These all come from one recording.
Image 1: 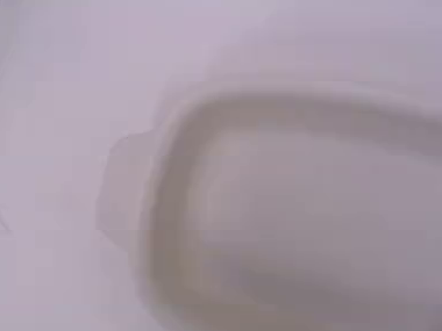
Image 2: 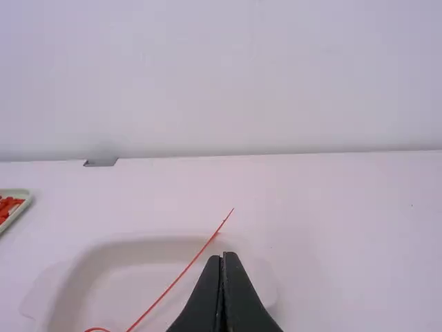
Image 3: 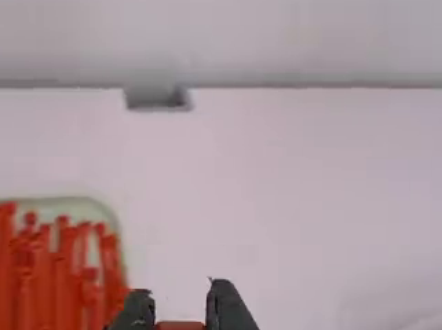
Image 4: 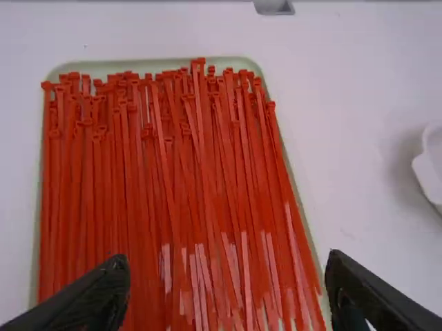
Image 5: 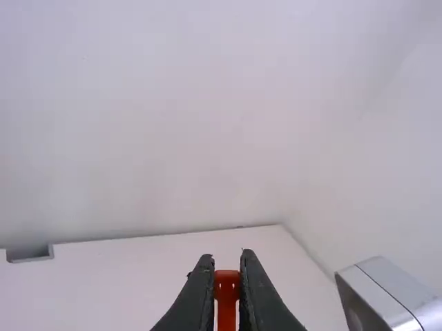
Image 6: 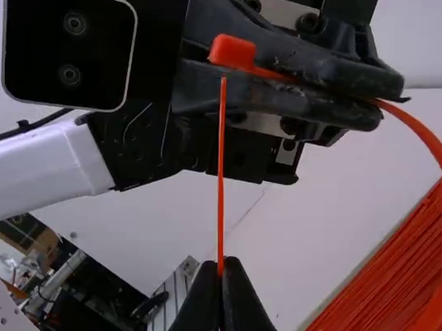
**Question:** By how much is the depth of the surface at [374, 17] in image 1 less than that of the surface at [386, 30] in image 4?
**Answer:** 6.5 in

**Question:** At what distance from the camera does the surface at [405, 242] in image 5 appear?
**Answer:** About 30.1 in

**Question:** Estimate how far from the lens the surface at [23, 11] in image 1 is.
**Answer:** About 12.0 in

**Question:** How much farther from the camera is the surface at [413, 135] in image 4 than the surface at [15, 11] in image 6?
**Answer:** 10.5 in

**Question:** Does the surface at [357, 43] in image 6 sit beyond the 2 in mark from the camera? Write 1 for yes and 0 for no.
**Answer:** 1

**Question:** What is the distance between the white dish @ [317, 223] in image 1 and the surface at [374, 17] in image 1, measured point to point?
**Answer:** About 5.0 in

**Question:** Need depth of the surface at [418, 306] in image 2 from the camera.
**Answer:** About 11.2 in

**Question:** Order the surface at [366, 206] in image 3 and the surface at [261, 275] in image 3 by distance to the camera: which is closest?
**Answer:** The surface at [261, 275] in image 3

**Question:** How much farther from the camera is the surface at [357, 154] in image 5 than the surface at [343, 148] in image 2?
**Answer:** 10.6 in

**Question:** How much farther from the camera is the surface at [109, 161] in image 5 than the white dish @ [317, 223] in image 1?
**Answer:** 7.7 in

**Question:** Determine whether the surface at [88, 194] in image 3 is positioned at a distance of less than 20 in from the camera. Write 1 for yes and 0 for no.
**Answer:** 1

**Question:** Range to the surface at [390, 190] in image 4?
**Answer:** About 12.9 in

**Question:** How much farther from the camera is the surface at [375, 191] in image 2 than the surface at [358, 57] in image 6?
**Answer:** 14.6 in

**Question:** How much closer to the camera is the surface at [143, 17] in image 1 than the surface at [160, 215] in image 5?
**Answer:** 12.8 in

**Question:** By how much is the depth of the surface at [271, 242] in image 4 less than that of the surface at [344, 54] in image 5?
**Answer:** 13.7 in

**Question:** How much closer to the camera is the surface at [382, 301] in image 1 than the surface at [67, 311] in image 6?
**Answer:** 66.5 in

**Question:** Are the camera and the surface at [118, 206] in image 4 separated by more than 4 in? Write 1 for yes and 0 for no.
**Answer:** 1

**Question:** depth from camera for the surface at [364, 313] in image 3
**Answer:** About 17.8 in

